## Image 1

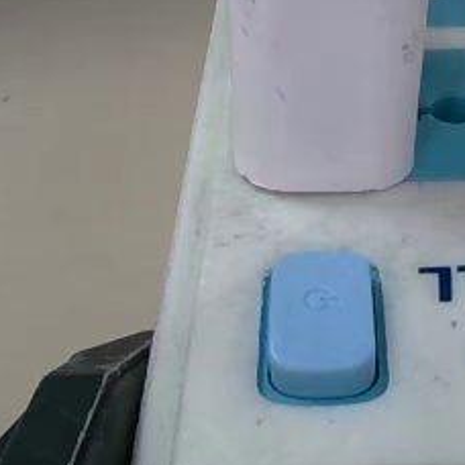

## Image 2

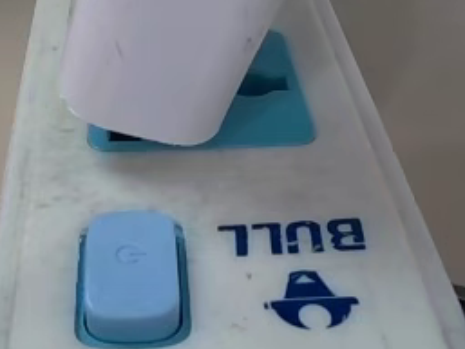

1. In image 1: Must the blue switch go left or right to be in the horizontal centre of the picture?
left
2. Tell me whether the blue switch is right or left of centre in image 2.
left
